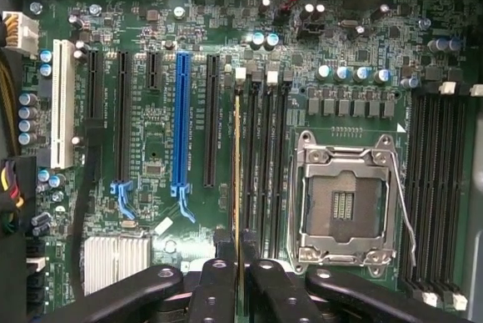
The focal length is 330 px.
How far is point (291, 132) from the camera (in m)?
0.23
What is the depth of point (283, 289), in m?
0.09
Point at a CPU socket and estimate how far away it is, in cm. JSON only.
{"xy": [345, 191], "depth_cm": 22.9}
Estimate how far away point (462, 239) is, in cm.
23.2
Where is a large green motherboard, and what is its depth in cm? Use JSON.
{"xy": [348, 112], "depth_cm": 22.7}
